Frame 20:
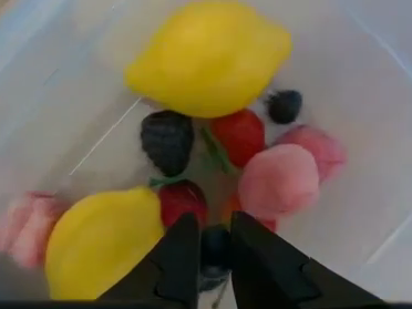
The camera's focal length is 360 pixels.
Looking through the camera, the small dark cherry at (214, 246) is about 9.4 centimetres away.
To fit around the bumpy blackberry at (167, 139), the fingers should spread 2.1 centimetres.
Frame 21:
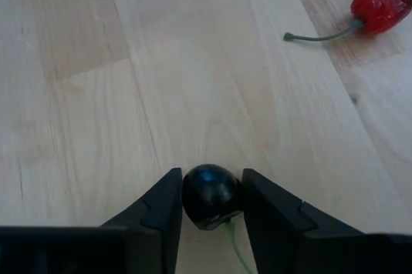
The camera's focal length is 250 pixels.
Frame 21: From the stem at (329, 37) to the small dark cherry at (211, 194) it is 9.9 centimetres.
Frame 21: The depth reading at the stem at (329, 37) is 12.2 centimetres.
